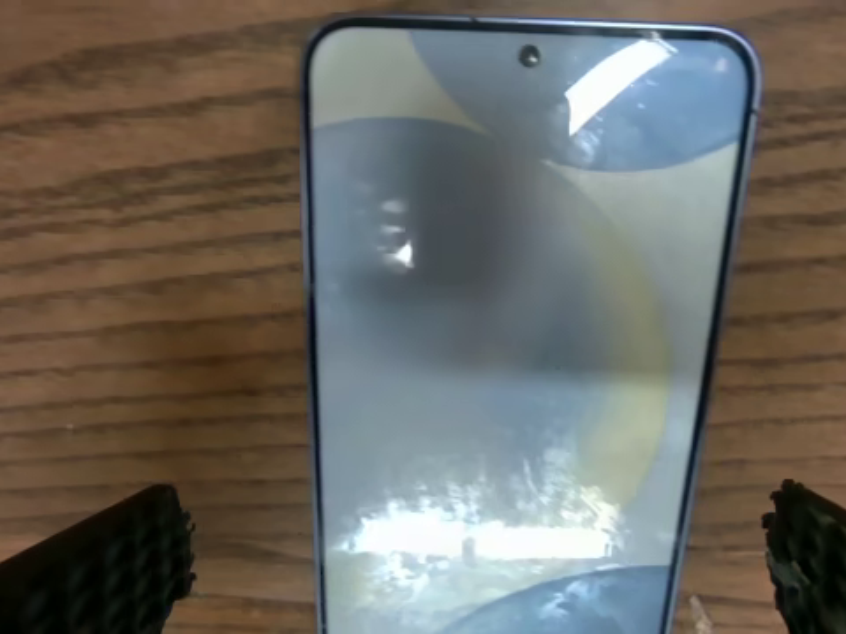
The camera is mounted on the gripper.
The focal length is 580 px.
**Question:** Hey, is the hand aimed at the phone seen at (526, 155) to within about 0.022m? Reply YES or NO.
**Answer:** NO.

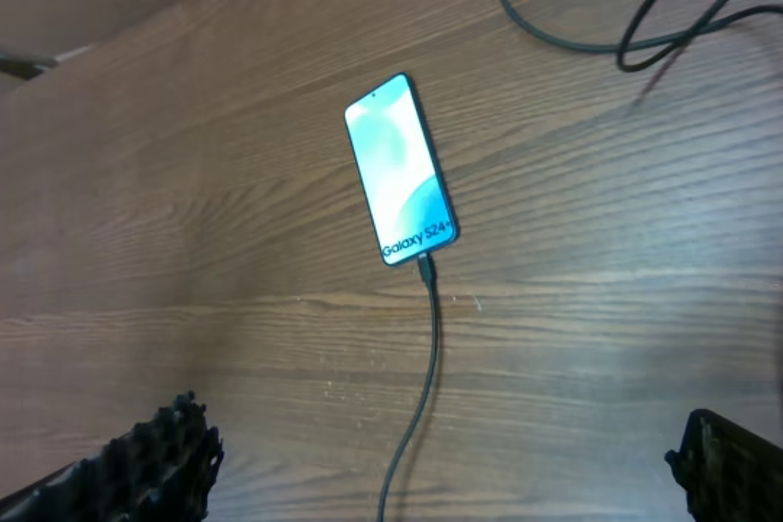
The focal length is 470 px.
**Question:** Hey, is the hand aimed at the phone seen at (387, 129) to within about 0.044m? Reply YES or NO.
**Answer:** NO.

